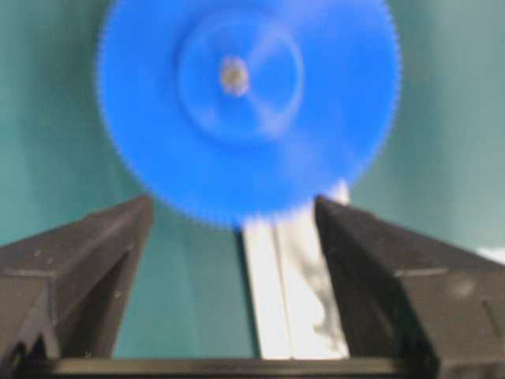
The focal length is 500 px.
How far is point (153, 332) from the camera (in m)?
0.325
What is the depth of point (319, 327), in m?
0.302
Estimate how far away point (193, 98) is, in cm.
25.7
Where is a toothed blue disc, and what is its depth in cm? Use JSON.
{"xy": [242, 106], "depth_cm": 25.4}
